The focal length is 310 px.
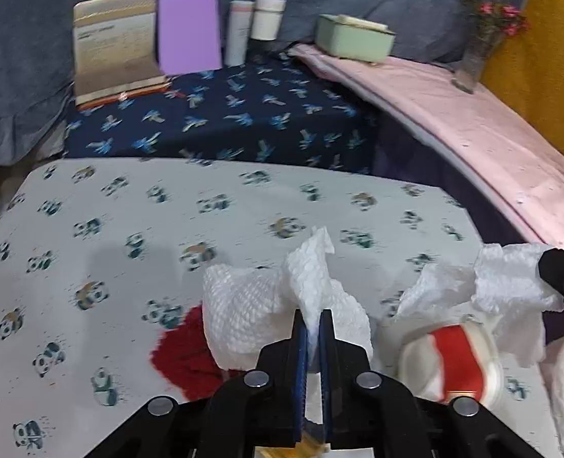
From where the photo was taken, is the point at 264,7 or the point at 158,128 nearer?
the point at 158,128

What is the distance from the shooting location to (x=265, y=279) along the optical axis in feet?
0.473

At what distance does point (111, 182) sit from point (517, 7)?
4.217ft

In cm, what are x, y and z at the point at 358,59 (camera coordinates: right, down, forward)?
(20.2, -47.8, 76.6)

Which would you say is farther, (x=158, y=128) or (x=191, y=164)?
(x=158, y=128)

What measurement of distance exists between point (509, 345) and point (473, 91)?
109.5 cm

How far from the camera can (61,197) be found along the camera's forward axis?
13.25 inches

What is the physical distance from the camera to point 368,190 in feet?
1.364

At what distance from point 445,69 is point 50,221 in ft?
4.430

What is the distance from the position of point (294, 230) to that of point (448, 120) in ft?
1.678

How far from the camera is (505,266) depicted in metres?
0.136

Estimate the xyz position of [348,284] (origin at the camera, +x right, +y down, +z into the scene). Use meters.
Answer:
(0.065, 0.055, 0.304)

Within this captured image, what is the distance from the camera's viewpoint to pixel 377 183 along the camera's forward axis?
1.427 feet

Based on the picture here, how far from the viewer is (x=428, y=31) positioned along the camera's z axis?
2.944ft

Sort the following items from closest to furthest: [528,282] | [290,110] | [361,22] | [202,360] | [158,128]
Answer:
[528,282] → [202,360] → [158,128] → [290,110] → [361,22]

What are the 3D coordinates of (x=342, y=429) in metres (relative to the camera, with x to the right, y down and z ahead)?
(0.013, 0.046, 0.060)

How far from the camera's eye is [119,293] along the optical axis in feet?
0.860

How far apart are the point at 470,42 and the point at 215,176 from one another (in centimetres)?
103.9

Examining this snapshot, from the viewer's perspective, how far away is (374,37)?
714 mm

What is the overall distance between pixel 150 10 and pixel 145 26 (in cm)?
4.3

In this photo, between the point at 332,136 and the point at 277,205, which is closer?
the point at 277,205

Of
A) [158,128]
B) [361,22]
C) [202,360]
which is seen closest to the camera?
[202,360]

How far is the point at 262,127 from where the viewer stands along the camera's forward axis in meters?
0.582
